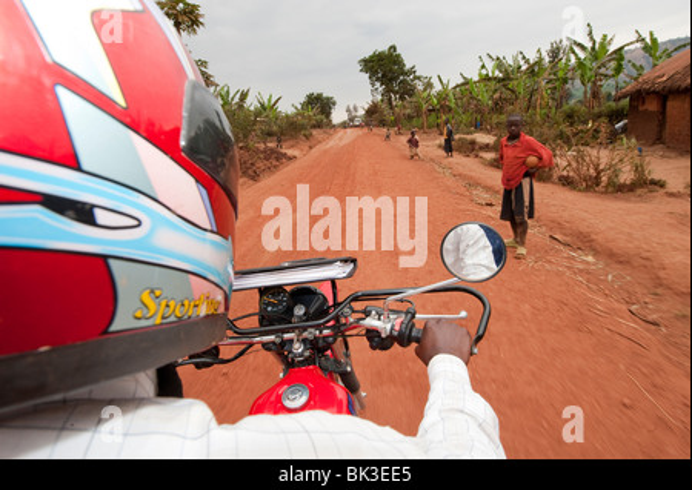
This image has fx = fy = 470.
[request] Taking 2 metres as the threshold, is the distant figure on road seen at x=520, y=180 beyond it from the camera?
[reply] Yes.
